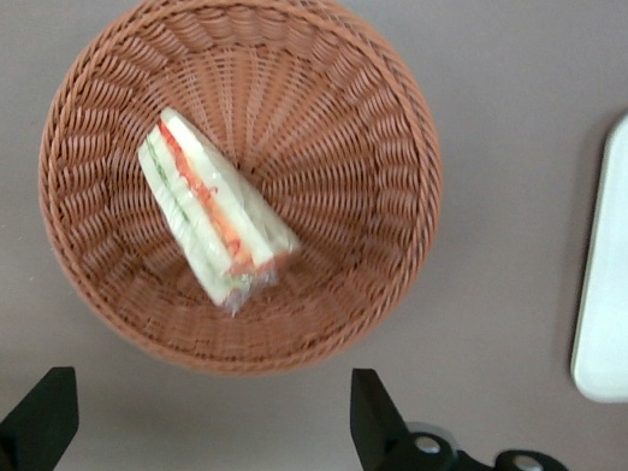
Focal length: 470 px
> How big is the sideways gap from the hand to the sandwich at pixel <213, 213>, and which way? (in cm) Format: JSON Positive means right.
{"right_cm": -1.1}
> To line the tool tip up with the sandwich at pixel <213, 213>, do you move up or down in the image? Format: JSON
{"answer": "up"}
